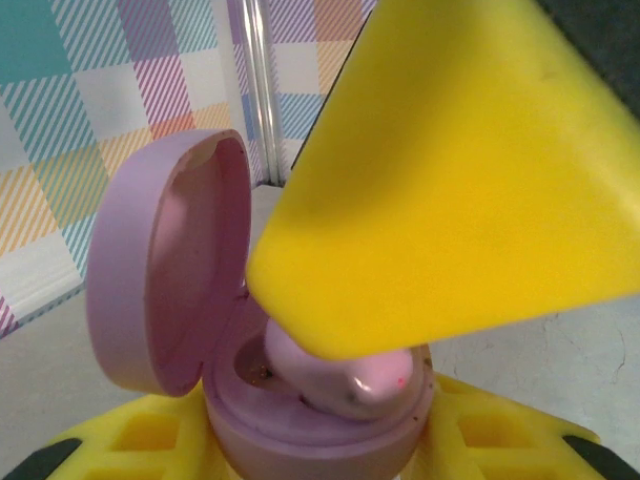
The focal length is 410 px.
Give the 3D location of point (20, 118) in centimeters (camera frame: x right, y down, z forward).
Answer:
(-34.1, -13.9, 46.1)

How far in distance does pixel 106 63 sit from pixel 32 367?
38.3 cm

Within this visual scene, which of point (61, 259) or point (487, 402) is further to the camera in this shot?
point (61, 259)

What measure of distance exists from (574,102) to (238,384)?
0.180 ft

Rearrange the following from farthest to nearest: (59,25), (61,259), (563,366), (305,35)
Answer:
(305,35)
(61,259)
(59,25)
(563,366)

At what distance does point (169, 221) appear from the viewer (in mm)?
70

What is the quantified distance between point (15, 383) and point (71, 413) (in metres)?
0.088

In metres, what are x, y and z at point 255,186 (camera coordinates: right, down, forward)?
(-0.133, -0.111, 0.856)

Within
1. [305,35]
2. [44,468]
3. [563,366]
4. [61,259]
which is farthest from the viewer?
[305,35]

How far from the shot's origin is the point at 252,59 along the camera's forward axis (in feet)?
2.477

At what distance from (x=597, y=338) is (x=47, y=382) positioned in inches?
21.19

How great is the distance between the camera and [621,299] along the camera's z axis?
44.8cm

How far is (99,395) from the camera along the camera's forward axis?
1.246 feet

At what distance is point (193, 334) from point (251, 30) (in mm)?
768

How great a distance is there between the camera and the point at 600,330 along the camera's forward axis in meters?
0.409

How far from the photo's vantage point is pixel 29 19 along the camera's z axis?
45.2 centimetres

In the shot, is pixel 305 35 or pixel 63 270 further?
pixel 305 35

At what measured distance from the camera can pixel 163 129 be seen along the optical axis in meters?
0.633

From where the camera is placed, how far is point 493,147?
0.099 ft

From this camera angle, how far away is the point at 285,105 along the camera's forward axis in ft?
2.619

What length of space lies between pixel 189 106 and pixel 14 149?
273 millimetres

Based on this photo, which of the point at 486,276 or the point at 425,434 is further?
the point at 425,434

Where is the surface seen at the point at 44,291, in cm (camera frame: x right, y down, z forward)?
(-35.0, 6.5, 51.7)
